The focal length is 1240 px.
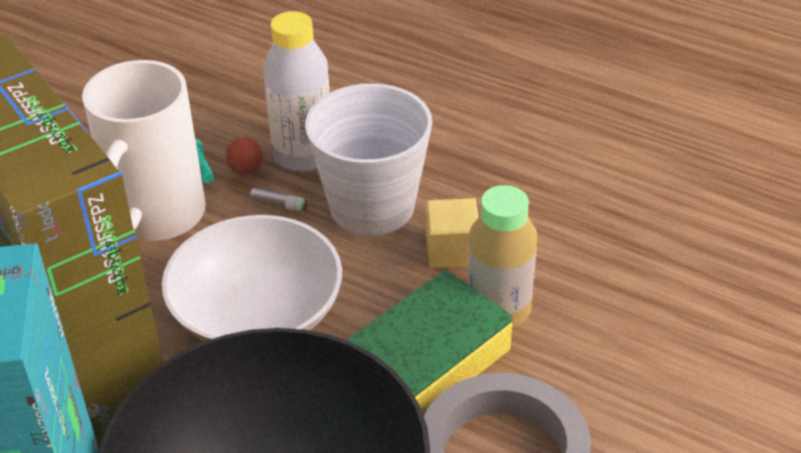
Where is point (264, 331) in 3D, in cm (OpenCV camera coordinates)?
(-8.2, 6.4, 74.8)

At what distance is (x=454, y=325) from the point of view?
810 mm

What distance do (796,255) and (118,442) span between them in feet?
1.641

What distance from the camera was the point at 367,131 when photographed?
94.1cm

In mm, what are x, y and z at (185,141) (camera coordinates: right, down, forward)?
(-153, -61, 884)

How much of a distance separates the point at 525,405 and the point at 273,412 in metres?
0.159

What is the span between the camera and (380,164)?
2.817 ft

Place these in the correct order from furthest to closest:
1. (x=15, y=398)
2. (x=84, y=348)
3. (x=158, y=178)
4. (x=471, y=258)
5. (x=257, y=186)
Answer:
(x=257, y=186) → (x=158, y=178) → (x=471, y=258) → (x=84, y=348) → (x=15, y=398)

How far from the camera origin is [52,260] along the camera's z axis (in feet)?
2.187

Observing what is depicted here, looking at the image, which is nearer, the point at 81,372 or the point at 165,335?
the point at 81,372

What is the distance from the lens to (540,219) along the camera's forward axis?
0.932 metres

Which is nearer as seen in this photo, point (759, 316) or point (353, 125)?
point (759, 316)

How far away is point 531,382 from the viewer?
0.786 meters

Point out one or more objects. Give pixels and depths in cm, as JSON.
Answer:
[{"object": "sponge", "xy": [438, 336], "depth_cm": 80.3}]

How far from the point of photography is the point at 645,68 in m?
1.071

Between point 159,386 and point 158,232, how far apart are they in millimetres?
208

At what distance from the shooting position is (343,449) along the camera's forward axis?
29.89 inches

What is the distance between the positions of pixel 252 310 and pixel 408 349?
0.130 m
